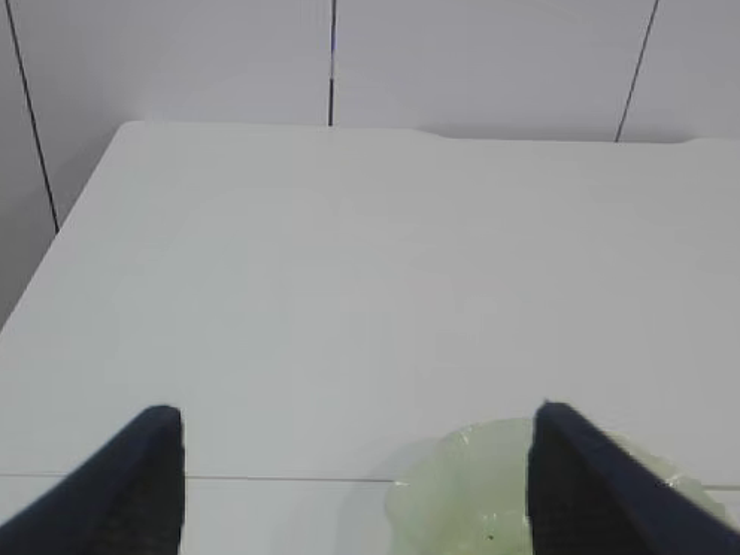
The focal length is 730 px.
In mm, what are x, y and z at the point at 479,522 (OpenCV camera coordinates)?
(72, 161, 490)

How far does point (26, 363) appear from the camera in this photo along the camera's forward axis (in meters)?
0.58

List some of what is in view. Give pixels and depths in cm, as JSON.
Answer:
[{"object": "plate", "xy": [463, 497], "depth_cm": 48.4}]

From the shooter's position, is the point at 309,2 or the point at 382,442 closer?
the point at 382,442

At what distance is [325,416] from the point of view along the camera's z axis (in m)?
0.56

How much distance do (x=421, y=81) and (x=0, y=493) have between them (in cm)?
68.0

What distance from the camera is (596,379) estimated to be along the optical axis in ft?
2.02

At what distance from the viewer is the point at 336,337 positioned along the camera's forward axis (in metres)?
0.64

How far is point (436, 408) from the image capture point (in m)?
0.57

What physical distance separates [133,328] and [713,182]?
2.311 ft

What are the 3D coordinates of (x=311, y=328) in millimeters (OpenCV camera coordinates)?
(-52, 45, 642)

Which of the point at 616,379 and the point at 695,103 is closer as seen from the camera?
the point at 616,379

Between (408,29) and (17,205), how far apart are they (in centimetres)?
59.1

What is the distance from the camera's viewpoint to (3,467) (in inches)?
19.84

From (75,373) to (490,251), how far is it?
413mm

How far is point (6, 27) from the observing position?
87.0cm

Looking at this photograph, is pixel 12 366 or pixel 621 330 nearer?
pixel 12 366

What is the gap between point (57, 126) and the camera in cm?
95.3
